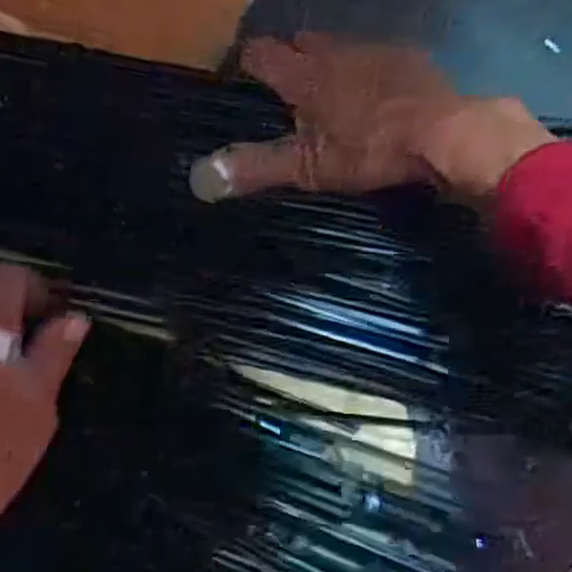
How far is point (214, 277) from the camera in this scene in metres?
0.460

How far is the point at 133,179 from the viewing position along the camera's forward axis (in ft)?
1.462

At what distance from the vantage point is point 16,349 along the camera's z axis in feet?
1.092

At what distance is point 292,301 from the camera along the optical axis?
45.7cm

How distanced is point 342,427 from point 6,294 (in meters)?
0.196

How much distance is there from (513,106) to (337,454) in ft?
0.709

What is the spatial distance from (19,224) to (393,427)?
0.801 feet

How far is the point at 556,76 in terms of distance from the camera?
0.481 metres

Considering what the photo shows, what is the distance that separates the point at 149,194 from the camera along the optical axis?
1.469 feet

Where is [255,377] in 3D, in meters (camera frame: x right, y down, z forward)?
(-0.018, 0.054, 0.453)

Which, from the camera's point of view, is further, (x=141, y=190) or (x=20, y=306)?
(x=141, y=190)

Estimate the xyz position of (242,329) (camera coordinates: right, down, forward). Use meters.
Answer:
(-0.026, 0.026, 0.460)

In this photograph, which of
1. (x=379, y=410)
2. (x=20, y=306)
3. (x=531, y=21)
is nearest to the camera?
(x=20, y=306)

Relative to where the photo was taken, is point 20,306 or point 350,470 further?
point 350,470

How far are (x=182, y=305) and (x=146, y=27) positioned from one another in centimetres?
21.0

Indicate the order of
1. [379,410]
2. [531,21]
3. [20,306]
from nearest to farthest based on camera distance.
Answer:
[20,306], [379,410], [531,21]

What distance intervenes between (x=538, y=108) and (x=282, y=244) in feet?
0.605

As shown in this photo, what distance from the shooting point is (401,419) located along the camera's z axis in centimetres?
43.7

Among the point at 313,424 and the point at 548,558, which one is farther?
the point at 548,558

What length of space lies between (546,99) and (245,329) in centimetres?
23.8

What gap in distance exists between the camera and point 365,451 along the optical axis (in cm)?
43.8

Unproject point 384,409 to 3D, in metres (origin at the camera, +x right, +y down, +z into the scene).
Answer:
(0.055, 0.069, 0.434)

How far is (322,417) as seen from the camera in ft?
1.458
